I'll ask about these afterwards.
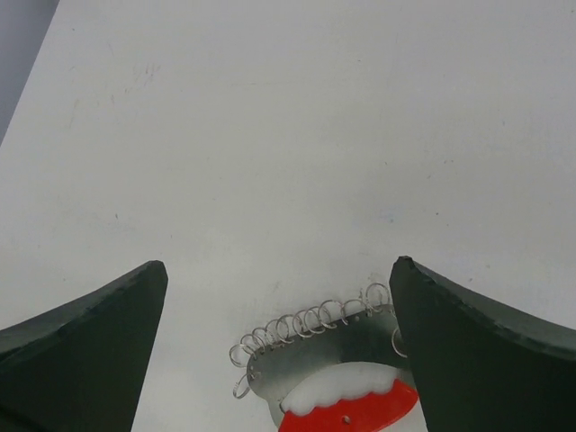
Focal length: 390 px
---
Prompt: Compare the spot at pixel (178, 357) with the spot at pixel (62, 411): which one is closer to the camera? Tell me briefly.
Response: It looks like the spot at pixel (62, 411) is nearer.

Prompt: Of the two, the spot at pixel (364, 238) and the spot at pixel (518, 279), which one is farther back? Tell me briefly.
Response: That's the spot at pixel (364, 238).

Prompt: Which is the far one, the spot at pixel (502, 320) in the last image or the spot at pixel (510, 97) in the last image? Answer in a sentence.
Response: The spot at pixel (510, 97) in the last image is deeper.

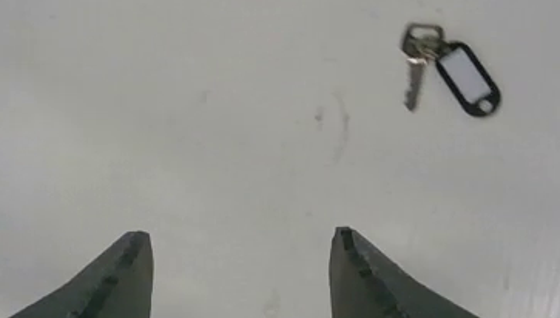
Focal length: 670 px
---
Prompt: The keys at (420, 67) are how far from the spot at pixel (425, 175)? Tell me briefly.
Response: Roughly 64 mm in a straight line.

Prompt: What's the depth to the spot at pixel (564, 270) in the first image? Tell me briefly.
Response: Roughly 283 mm from the viewpoint.

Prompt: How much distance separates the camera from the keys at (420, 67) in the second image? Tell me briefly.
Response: Around 396 mm.

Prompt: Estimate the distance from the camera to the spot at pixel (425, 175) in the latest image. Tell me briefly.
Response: Somewhere near 386 mm.

